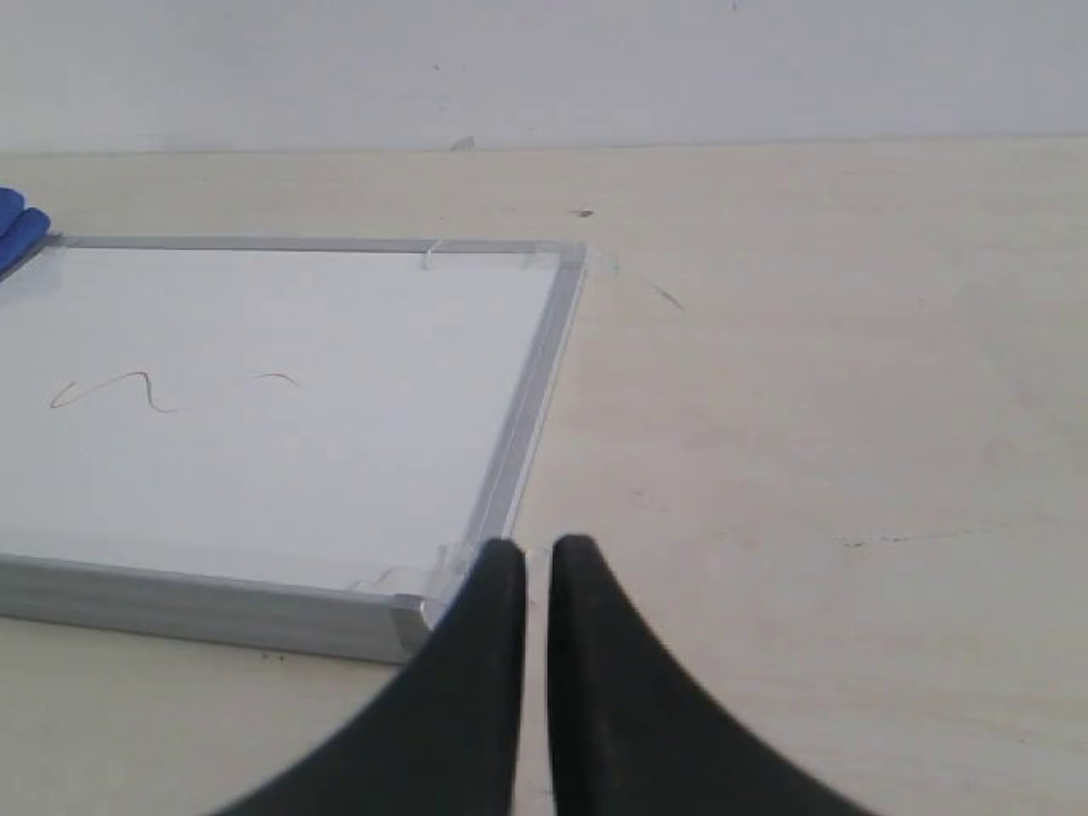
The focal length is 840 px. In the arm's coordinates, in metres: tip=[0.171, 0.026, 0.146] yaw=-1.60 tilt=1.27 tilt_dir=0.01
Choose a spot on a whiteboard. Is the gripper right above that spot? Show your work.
Whiteboard: at (306, 408)
Where the gripper would land: below the image
Error right in the image: about -0.126 m
Error up in the image: about 0.225 m
Image right, in the arm's axes = (cos(yaw), sin(yaw)) = (cos(-1.60), sin(-1.60)) = (-0.029, -1.000)
Image up, in the arm's axes = (-sin(yaw), cos(yaw)) = (1.000, -0.029)
Move = error right * image right + error up * image up = -0.126 * (-0.029, -1.000) + 0.225 * (1.000, -0.029) = (0.229, 0.119) m
Goal = tip + move = (0.171, 0.026) + (0.229, 0.119) = (0.400, 0.145) m
Length of the move = sqrt(0.229^2 + 0.119^2) = 0.258 m
Lined up (within 0.02 m)? 0.258 >= 0.02, so no
